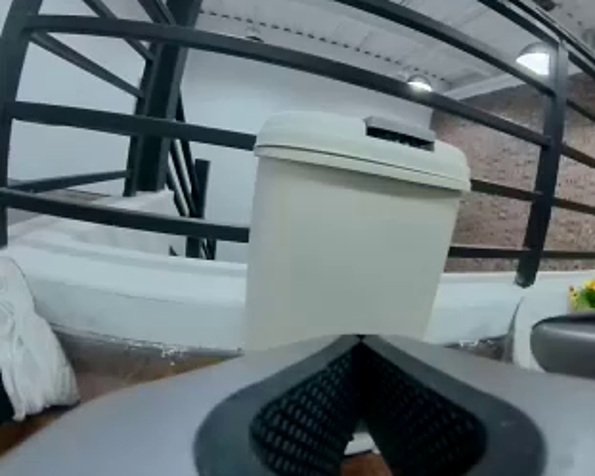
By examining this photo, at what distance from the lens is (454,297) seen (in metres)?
0.65

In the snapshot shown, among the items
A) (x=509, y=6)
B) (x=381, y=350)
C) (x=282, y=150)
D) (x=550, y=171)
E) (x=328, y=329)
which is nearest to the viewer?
(x=381, y=350)

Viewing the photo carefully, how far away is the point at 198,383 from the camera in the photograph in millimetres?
79

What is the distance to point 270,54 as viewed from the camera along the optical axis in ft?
1.62

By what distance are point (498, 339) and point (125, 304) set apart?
2.773 feet

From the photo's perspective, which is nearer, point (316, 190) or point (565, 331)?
point (565, 331)

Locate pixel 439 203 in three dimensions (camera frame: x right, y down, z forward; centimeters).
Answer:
(12.5, -2.9, 23.4)

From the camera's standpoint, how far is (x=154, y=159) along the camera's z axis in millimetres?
1466

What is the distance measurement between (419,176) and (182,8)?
70.15 inches

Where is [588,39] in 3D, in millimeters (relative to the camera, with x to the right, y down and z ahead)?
(3763, -2563, 2029)

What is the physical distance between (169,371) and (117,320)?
139 millimetres

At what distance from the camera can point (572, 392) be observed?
0.05 m

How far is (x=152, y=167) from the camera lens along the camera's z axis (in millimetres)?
1482

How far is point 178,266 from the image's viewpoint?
676mm

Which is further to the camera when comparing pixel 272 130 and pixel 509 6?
pixel 509 6

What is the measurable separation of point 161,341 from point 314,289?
416 mm

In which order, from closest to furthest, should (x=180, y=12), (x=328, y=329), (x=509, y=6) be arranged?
(x=328, y=329) → (x=509, y=6) → (x=180, y=12)

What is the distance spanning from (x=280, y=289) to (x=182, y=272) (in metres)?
0.47

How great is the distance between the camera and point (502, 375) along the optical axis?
0.07 meters

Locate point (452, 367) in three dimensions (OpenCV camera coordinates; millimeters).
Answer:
(46, 42, 79)

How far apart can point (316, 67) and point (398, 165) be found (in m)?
0.41

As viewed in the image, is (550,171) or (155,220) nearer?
(155,220)

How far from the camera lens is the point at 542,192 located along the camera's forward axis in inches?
25.56
